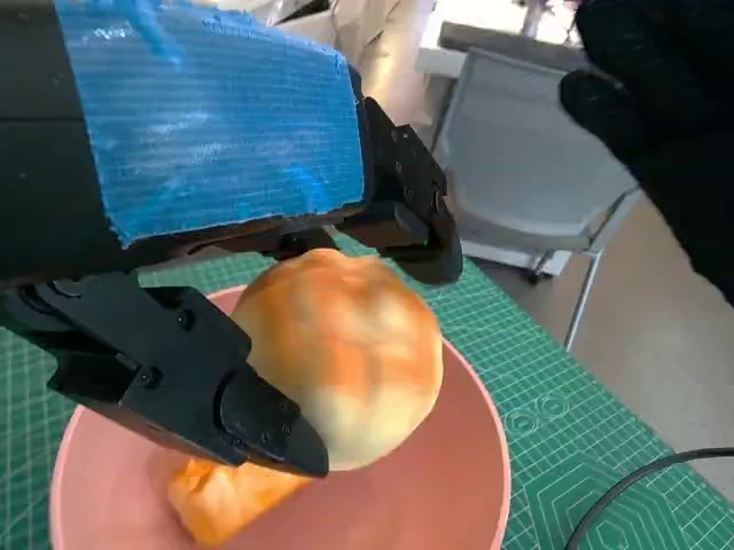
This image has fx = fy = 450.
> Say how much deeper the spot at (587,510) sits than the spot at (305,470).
0.172 metres
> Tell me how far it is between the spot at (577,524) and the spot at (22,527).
0.322 metres
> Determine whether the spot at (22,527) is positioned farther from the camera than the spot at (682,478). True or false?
False
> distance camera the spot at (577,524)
0.282 metres
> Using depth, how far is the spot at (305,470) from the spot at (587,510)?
0.254 metres
